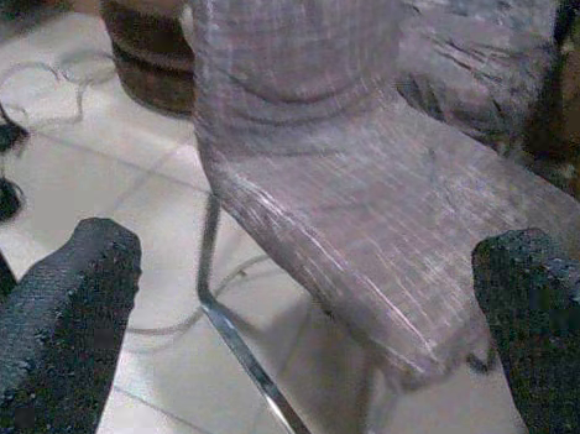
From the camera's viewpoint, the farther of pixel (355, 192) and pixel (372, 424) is pixel (372, 424).
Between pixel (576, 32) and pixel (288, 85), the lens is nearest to pixel (288, 85).
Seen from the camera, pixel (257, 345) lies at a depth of 953 mm.
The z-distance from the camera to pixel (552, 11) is 1186 mm.
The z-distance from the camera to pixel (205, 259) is 901 mm.
